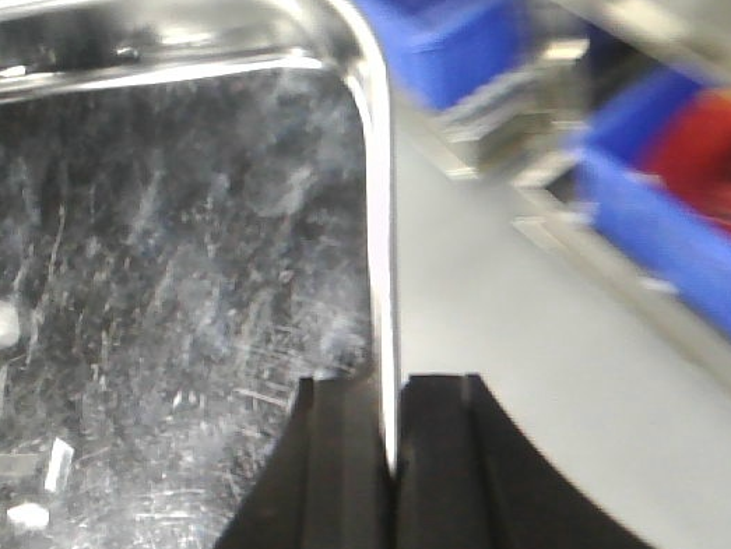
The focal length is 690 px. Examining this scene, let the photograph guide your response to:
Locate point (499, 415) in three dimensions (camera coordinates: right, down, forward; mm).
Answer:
(20, 20, 102)

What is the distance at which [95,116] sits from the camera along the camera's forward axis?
0.184 metres

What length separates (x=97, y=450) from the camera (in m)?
0.156

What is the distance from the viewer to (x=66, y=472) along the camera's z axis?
6.15 inches

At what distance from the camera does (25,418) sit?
0.166 metres

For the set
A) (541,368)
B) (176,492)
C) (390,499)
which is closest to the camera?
(390,499)

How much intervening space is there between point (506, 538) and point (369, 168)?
0.398 feet

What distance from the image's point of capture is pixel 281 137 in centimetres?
16.4

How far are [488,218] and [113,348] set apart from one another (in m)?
1.068

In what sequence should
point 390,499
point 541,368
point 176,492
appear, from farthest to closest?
point 541,368 > point 176,492 > point 390,499

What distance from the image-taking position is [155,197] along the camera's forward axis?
0.164m

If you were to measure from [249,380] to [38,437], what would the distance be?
54 millimetres

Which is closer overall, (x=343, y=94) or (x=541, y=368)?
(x=343, y=94)

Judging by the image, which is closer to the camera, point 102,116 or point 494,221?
point 102,116

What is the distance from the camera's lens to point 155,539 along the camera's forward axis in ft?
0.486

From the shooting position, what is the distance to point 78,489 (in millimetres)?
154

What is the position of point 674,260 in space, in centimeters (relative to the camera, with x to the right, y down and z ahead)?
(44.0, -2.0, 98.5)

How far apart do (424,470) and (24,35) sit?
7.33 inches

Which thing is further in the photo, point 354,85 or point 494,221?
point 494,221

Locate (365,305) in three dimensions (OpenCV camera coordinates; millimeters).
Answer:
(0, 8, 172)

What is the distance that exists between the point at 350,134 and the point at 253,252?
0.149ft

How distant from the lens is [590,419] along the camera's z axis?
97.9cm

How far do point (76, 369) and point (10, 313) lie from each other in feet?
0.089
